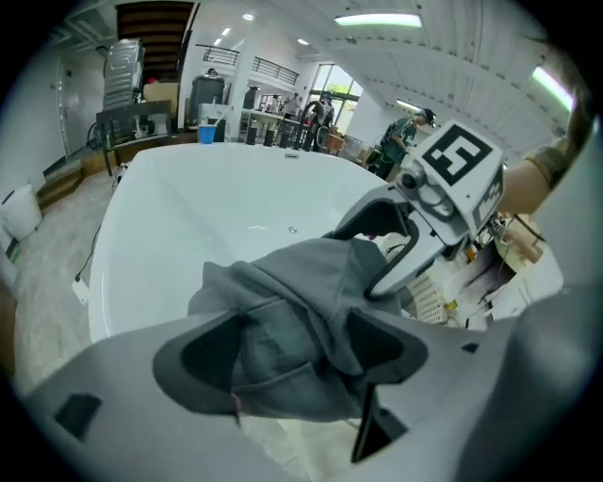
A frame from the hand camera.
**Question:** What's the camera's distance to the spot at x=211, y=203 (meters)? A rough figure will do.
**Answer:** Approximately 0.60 m.

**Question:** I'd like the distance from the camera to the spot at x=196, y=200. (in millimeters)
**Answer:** Roughly 538 mm.

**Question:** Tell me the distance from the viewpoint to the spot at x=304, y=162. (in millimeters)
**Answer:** Roughly 836 mm from the viewpoint.

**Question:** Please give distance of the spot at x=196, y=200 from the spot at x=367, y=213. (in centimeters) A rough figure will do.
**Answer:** About 67 cm apart.

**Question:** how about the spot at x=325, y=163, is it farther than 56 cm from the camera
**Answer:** yes

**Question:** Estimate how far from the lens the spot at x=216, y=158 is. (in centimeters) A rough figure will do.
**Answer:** Around 51 cm.

